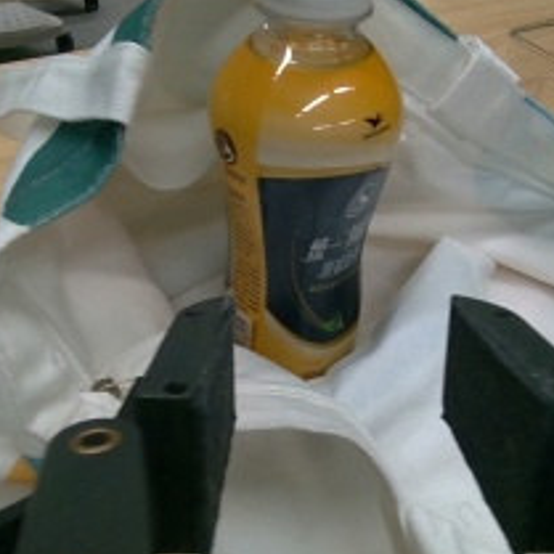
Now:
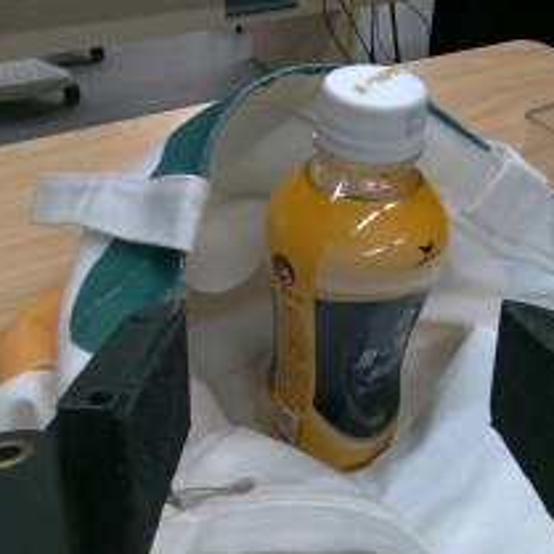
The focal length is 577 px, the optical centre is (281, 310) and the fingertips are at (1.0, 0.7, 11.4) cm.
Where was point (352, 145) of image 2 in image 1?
out of view
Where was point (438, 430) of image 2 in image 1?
[396, 334]
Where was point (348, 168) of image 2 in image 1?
[291, 27]
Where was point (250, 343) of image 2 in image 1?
[211, 259]
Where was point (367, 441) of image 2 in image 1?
[324, 348]
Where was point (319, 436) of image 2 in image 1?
[275, 340]
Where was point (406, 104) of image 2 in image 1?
out of view
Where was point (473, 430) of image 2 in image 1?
[431, 335]
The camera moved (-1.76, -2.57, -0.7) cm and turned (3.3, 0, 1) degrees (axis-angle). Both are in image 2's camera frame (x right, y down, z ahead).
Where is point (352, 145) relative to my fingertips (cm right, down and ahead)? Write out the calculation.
Match in image 1: out of view, so can't triangulate
Estimated depth ≈ 15.5 cm
Right of the camera = (x - centre x) × depth / focal length = (352 - 281) × 15.5 / 577 = 1.9 cm
Down from the camera = (y - centre y) × depth / focal length = (145 - 310) × 15.5 / 577 = -4.4 cm
From the fingertips = (right, down, depth) - fingertips = (1.9, -4.4, 15.5) - (1.0, 0.7, 11.4) = (0.9, -5.1, 4.1) cm
Between the fingers? no
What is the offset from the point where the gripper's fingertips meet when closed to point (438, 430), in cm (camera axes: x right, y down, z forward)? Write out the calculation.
Match in image 1: (396, 334)
Lens distortion: small
Without the rotation = (396, 334) rotated by (-3.3, 0, -1) degrees = (397, 365)
Disparity in y = 365 - 430 = -65 px
Pixels from centre = 365 - 310 = 55 px
Depth = (focal length × move down - pixels from centre × move ahead) / disparity = (577 × (-2.57) - 55 × (-0.7)) / (-65) = (-1482.89 - (-38.5)) / (-65) = -1444.39 / (-65) = 22.2 cm
Right of the camera = (x - centre x) × depth / focal length = (438 - 281) × 22.2 / 577 = 6.0 cm
Down from the camera = (y - centre y) × depth / focal length = (430 - 310) × 22.2 / 577 = 4.6 cm
From the fingertips = (right, down, depth) - fingertips = (6.0, 4.6, 22.2) - (1.0, 0.7, 11.4) = (5.0, 3.9, 10.8) cm
Between the fingers? no
